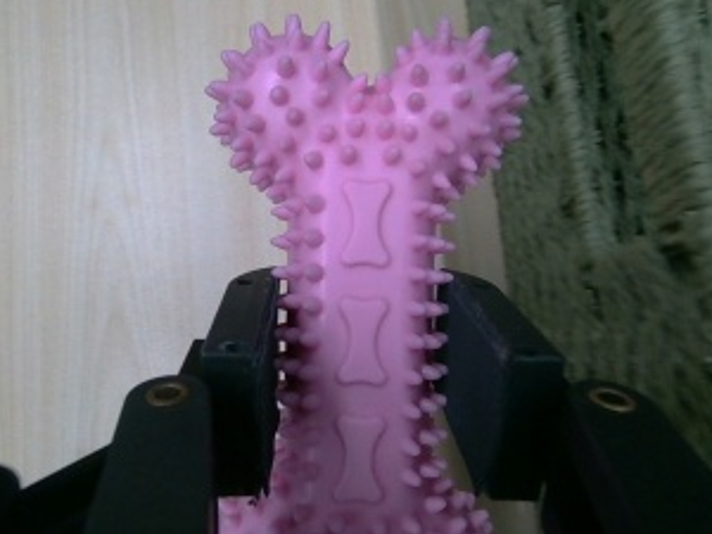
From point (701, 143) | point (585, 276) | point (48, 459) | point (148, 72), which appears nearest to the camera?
point (701, 143)

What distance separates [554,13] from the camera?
0.176 meters

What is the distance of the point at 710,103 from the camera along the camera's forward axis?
0.789 feet

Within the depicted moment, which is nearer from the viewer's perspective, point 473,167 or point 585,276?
point 473,167

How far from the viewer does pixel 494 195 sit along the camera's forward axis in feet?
0.770

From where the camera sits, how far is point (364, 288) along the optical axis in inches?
3.11

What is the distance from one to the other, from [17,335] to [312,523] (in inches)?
8.26

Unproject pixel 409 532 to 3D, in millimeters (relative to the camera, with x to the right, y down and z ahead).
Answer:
(8, 39, 77)

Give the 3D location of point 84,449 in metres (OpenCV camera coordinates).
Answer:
(-0.121, 0.081, 0.217)

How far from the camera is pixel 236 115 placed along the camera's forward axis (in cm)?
8.2

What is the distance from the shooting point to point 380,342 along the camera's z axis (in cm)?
7.8

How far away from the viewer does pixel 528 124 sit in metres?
0.199

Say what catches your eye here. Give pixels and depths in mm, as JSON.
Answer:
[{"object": "basket", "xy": [658, 200], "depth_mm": 129}, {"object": "bone toy", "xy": [361, 259], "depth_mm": 79}]

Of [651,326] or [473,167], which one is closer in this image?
[473,167]

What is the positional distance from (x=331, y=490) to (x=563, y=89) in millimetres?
150

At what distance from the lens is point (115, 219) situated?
0.232m

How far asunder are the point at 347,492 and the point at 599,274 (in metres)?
0.116

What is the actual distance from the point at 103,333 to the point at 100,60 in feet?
0.439
